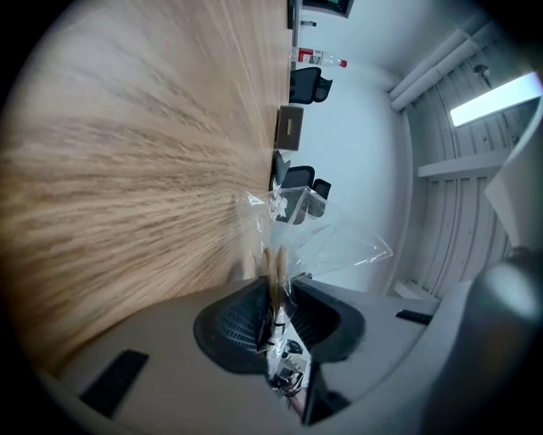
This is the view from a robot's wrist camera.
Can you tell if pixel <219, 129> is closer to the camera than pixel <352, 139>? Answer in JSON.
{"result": true}

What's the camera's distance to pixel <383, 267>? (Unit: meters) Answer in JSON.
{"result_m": 1.50}

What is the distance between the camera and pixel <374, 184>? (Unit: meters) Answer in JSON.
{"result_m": 1.43}

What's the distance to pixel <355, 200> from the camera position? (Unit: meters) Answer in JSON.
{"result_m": 1.47}

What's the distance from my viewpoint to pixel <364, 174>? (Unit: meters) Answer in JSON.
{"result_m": 1.43}

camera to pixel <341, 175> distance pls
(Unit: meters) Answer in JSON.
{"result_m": 1.46}

